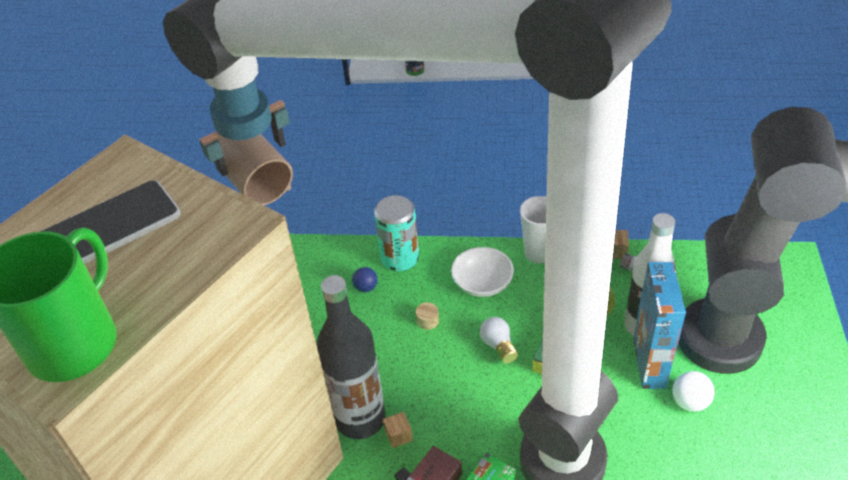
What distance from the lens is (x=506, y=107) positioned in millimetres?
2767

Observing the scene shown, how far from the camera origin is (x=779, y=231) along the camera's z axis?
44.12 inches

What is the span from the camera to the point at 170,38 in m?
1.06

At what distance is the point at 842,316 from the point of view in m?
2.13

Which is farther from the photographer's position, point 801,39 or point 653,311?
point 801,39

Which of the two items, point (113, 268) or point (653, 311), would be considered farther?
point (653, 311)

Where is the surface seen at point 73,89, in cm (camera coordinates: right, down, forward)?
(-118.7, -51.0, 296.7)

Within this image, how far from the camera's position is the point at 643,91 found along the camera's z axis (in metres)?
2.78

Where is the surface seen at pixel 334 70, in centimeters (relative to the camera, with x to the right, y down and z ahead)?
(-30.2, -57.2, 295.7)

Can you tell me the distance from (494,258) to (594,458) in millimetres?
406

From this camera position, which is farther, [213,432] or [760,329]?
[760,329]

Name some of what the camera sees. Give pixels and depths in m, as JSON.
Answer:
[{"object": "cup", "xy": [534, 230], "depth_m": 1.419}, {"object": "cylinder", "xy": [427, 316], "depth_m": 1.389}]

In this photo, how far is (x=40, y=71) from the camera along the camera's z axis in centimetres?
305.2

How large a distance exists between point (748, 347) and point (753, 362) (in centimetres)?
2.4

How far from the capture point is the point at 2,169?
2.70 m

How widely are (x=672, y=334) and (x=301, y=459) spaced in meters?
0.53

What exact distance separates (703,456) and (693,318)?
220 millimetres

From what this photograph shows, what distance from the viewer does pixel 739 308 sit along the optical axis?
3.982 ft
